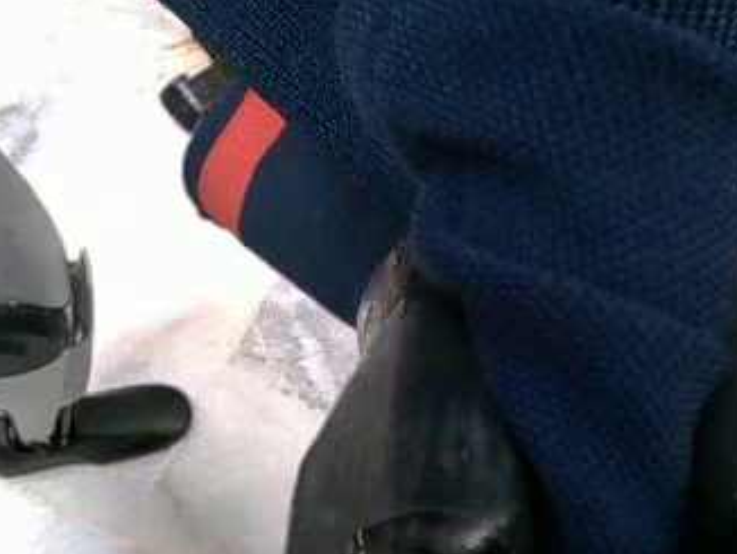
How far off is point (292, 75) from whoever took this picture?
0.099 metres.

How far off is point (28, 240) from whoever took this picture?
0.484 metres.

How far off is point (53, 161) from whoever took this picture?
0.964 metres.

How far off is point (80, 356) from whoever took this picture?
0.597 metres.

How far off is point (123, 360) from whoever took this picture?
0.882 metres.

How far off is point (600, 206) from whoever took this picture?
0.057 metres.

